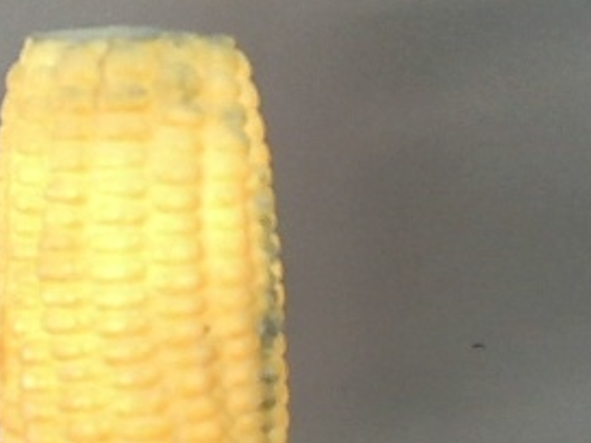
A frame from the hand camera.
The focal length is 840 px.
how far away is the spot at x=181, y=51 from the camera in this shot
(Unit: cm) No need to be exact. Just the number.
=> 12
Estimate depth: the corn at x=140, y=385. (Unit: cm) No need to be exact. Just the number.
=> 11
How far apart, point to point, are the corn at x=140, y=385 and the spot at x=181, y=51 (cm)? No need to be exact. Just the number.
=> 5
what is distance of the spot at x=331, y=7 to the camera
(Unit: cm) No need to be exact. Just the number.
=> 25
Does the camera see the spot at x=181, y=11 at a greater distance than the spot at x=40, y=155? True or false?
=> True
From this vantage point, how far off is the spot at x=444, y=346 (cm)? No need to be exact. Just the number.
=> 29
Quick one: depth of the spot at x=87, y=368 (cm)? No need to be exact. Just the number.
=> 11
